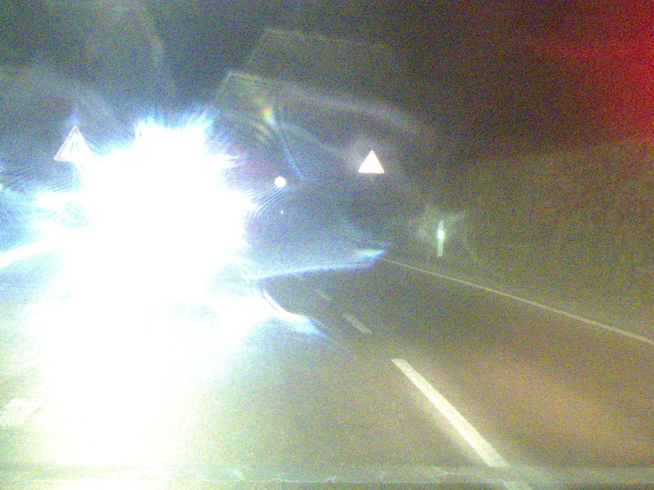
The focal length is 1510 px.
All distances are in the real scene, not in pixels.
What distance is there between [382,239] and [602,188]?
24.8m

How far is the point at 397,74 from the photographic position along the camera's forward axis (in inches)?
1972

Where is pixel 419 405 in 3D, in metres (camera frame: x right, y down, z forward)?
(0.71, 1.23, 11.66)

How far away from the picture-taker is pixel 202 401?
11.7m

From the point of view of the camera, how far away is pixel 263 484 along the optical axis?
8.38 meters

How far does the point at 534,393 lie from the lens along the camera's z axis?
12.6 metres

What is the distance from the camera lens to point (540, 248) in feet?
97.2

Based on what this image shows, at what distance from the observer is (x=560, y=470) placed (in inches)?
341

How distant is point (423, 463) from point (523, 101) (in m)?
37.9

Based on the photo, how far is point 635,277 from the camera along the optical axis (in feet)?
74.8

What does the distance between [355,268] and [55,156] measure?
20.2 meters

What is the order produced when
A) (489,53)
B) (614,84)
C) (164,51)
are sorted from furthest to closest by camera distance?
(489,53) > (614,84) > (164,51)

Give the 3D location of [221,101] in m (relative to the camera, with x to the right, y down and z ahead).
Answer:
(-2.24, -3.02, 31.96)

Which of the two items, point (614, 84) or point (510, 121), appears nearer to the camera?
point (614, 84)

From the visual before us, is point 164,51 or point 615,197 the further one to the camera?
point 164,51

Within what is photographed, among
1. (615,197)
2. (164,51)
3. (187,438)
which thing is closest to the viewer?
(187,438)

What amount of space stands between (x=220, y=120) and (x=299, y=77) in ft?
61.2

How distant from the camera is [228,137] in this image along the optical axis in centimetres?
3200

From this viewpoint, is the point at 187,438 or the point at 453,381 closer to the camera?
the point at 187,438

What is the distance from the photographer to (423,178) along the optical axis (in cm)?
5038

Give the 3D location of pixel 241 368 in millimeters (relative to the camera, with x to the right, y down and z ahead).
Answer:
(-768, 1110, 13694)

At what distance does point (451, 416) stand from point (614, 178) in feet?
47.8

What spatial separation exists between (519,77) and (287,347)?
3208 centimetres
